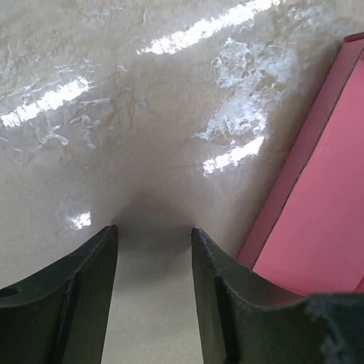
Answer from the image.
depth to the paper box at (347, 197) (millimeters)	157
camera depth of pixel (213, 52) (millimeters)	127
pixel (83, 33) z-depth (millimeters)	120
